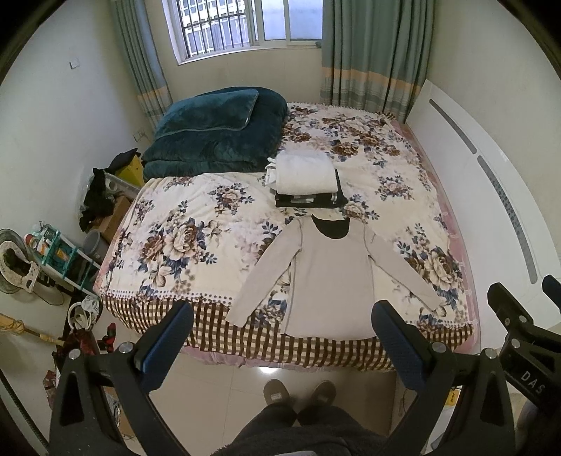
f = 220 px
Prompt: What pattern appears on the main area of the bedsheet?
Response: The main area of the bedsheet bears a floral pattern.

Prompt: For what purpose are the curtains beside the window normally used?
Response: They are normally used to block light and provide privacy.

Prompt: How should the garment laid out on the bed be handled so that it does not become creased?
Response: It should be smoothed flat and its sleeves folded neatly inward before it is lifted.

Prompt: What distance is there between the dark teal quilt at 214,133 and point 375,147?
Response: 899 mm.

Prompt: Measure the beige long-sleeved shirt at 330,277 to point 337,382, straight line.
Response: 849 mm.

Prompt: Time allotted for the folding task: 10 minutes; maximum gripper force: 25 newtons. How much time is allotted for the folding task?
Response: The time allotted for the folding task is 10 minutes.

